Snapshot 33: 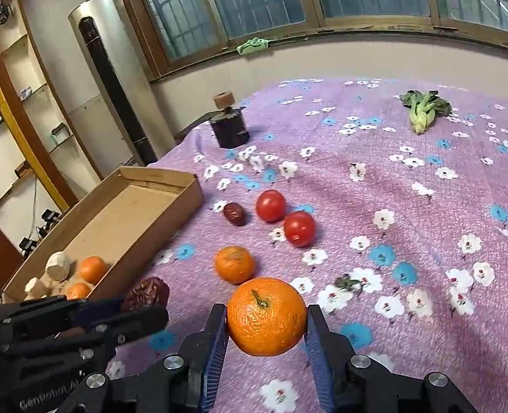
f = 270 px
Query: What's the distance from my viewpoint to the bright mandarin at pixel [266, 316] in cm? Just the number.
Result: 10.6
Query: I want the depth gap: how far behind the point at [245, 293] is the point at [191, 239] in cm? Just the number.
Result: 17.0
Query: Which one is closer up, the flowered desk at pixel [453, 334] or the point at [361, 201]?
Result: flowered desk at pixel [453, 334]
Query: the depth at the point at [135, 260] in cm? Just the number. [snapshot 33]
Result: 25.7
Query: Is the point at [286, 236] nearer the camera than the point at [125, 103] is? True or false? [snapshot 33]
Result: True.
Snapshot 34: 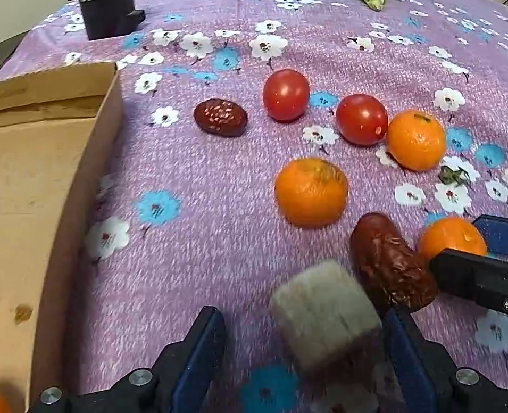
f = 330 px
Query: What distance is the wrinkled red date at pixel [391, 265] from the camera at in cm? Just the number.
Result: 11.7
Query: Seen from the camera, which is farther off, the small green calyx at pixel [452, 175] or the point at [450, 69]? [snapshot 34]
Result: point at [450, 69]
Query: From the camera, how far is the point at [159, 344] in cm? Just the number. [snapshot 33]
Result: 18.7
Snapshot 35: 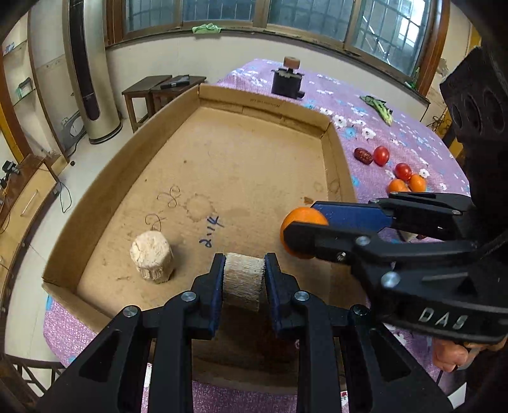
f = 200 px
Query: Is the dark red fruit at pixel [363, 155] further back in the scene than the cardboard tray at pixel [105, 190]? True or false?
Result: True.
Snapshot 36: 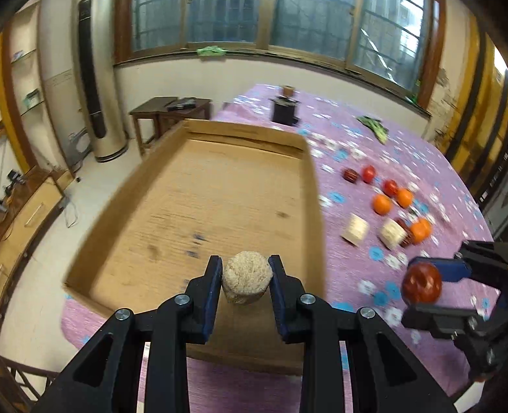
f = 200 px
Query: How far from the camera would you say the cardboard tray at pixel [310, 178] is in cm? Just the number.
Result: 25.0
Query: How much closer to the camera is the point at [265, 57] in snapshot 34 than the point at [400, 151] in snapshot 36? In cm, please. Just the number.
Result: 24.3
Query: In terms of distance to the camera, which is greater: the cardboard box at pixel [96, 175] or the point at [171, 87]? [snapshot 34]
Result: point at [171, 87]
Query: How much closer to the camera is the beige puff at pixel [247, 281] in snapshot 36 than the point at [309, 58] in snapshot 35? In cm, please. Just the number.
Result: 88.3
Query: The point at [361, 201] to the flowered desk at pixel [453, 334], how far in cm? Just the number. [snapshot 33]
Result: 13.6
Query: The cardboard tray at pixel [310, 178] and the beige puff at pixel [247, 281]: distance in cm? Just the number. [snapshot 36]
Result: 18.8
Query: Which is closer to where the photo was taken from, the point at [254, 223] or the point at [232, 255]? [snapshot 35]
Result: point at [232, 255]
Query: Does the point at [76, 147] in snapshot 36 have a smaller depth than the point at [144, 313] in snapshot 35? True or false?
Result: False.
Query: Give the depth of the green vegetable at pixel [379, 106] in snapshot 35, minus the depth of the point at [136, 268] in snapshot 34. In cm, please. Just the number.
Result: 29.9
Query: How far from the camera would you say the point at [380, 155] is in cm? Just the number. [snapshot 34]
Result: 18.1
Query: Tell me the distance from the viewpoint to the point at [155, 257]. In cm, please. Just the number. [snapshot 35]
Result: 10.0
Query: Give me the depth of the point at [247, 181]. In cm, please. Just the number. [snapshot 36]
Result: 26.3
